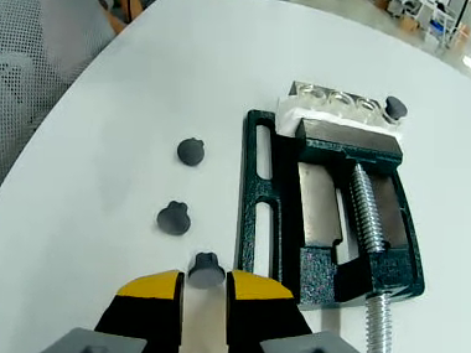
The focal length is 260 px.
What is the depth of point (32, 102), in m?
0.220
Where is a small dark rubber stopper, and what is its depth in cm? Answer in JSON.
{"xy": [190, 149], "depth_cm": 17.2}
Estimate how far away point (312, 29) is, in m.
0.386
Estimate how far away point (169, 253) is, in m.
0.136
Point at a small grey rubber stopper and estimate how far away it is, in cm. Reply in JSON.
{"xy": [172, 217], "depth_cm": 13.7}
